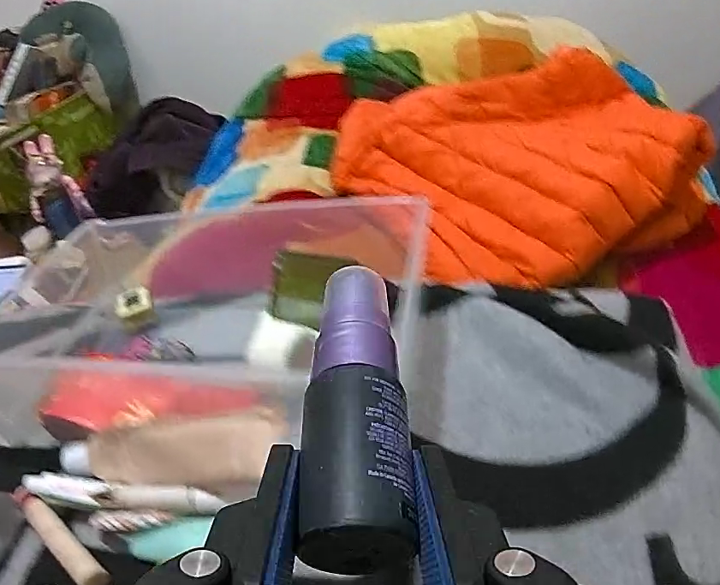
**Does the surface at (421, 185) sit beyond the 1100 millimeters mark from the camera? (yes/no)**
No.

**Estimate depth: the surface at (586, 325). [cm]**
28.0 centimeters.

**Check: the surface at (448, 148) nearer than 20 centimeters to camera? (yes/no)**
No.

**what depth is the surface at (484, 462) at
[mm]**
234 millimeters.

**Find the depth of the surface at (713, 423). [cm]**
22.1 centimeters.

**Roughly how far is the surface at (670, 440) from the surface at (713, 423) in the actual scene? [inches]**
1.2 inches.

